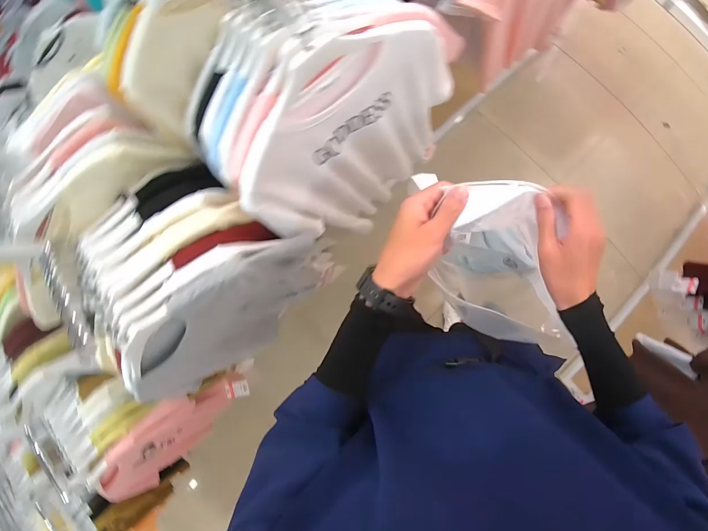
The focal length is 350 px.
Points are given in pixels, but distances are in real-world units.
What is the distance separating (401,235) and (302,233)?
1.043 ft

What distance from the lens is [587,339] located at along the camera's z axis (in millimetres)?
315

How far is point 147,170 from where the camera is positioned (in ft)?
1.82

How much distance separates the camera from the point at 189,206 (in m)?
0.53

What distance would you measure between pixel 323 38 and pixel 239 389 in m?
0.97

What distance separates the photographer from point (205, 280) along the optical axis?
1.574 ft

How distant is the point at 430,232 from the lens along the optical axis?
1.080ft

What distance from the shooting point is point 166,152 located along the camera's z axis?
0.54m

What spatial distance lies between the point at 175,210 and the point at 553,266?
1.797ft

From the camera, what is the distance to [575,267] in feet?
0.94

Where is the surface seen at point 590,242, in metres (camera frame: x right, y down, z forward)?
(0.222, -0.028, 0.278)

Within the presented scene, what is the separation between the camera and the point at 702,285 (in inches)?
23.13

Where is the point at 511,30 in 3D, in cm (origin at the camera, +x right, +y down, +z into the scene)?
(32.2, -57.6, 63.1)

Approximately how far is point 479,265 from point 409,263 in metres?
0.37

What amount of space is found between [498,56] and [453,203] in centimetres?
68.1

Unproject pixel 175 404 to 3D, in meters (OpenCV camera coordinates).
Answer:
(-0.460, 0.312, 0.734)

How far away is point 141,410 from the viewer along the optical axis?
2.025 feet
